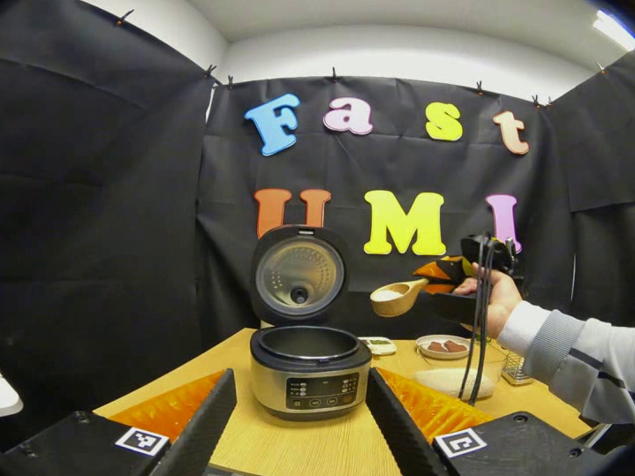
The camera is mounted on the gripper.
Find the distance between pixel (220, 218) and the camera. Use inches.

Around 44.1 in

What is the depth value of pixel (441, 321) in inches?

Around 41.0 in

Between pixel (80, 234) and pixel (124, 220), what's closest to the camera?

Pixel (80, 234)

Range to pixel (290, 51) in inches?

Around 65.2 in

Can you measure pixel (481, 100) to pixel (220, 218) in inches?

Around 56.8 in

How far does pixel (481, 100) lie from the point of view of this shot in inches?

Around 43.4 in

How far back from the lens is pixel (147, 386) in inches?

Around 15.7 in

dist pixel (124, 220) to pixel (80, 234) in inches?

Around 7.1 in

